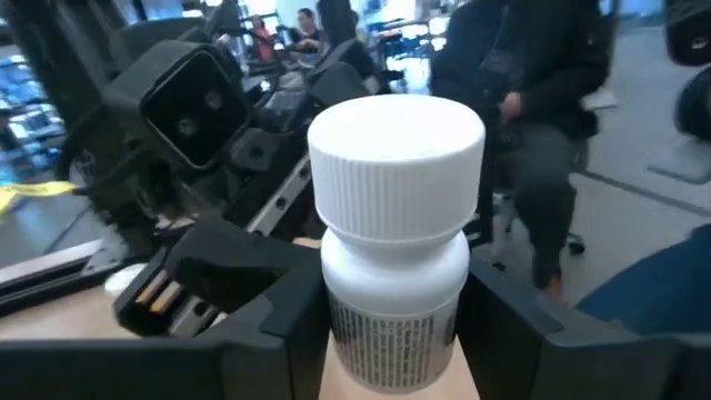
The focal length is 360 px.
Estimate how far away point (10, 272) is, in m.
0.586
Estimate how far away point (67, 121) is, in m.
0.400
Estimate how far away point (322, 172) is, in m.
0.064
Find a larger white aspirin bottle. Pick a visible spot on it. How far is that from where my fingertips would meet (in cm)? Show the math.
Where the fingertips would meet: at (392, 266), depth ≈ 11.0 cm
Larger white aspirin bottle: at (396, 145), depth ≈ 6.1 cm
Forward = object depth - fingertip depth = 6.1 - 11.0 = -4.9 cm
Right of the fingertips ≈ -0.4 cm
Down from the fingertips ≈ -2.9 cm
Distance = √(forward² + right² + down²) = √((-4.9)² + (-0.4)² + (-2.9)²) = 5.7 cm
